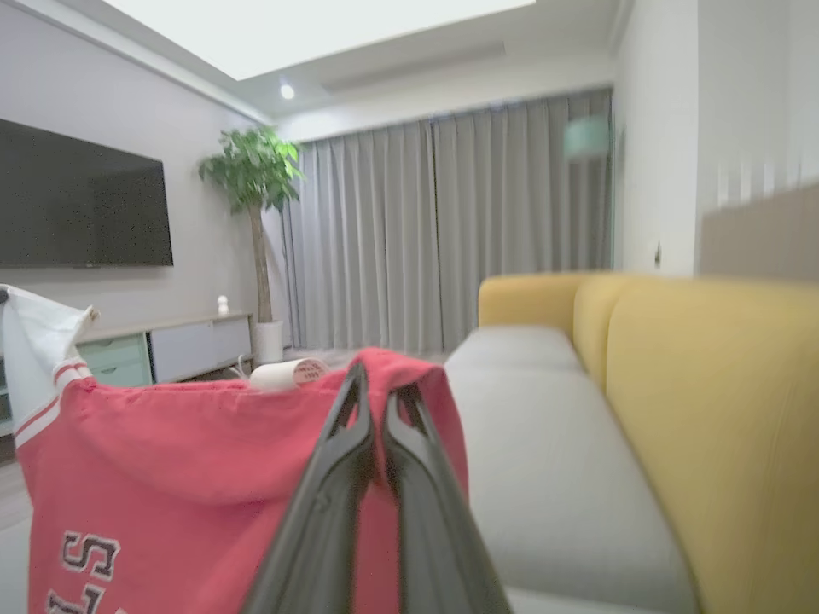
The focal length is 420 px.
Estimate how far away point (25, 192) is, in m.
2.029
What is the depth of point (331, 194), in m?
4.026
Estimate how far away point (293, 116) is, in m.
3.954
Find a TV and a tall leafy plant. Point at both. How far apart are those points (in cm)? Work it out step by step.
TV: at (49, 191), depth ≈ 213.6 cm
Tall leafy plant: at (250, 171), depth ≈ 329.4 cm
Offset in the image plane ≈ 90.1 cm
Depth offset = 329.4 - 213.6 = 115.8 cm
Distance = √(offset in the image plane² + depth offset²) = √(90.1² + 115.8²) = 146.7 cm
